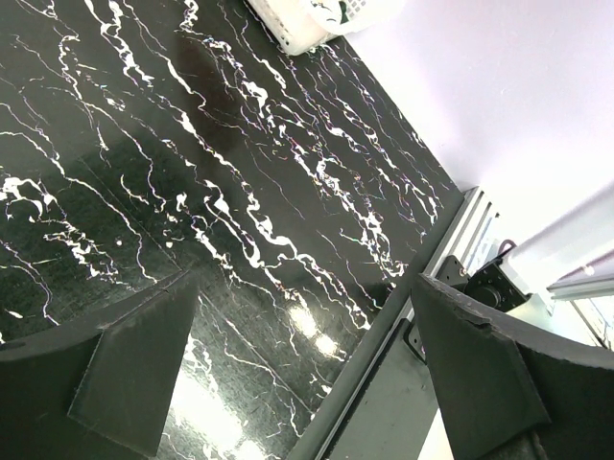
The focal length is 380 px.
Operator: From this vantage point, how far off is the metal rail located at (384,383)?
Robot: 49.8 centimeters
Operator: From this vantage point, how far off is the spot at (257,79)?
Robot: 53.4 centimeters
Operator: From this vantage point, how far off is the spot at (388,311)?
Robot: 54.6 centimeters
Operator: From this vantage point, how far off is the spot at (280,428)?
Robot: 40.6 centimeters
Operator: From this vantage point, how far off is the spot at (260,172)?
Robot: 49.0 centimeters
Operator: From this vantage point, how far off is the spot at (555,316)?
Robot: 80.0 centimeters
